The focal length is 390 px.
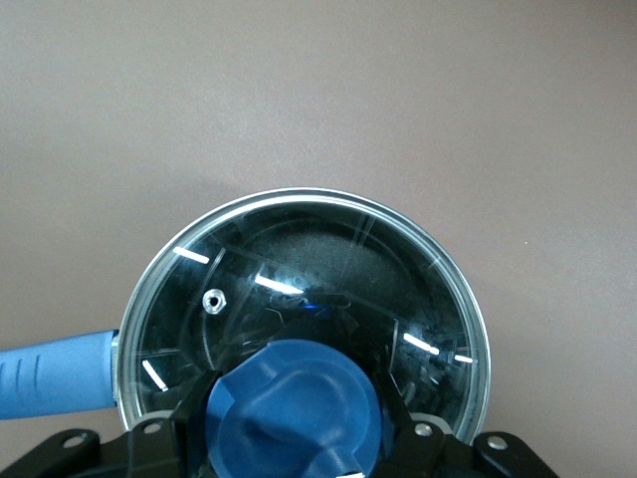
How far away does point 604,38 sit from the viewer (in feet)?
0.850

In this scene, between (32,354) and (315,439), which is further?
(32,354)

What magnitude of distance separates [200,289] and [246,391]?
0.246 ft

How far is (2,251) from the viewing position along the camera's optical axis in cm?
26.4

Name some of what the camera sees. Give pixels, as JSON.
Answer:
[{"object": "clear glass lid", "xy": [328, 279]}]

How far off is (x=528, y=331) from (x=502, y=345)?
2.1 cm

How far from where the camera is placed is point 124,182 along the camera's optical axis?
0.263 metres

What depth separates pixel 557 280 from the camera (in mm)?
266

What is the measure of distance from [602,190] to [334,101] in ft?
0.638

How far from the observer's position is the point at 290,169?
0.863ft

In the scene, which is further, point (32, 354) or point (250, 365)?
point (32, 354)

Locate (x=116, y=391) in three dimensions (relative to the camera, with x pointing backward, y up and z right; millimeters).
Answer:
(-180, -70, -96)

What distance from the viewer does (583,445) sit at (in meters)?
0.269

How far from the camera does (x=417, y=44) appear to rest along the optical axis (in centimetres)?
25.9

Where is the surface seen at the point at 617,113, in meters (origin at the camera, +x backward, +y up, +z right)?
(-0.261, 0.089, 0.202)

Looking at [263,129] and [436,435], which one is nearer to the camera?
[436,435]

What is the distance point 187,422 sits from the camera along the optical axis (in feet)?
0.394

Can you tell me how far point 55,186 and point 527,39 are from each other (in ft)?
1.106
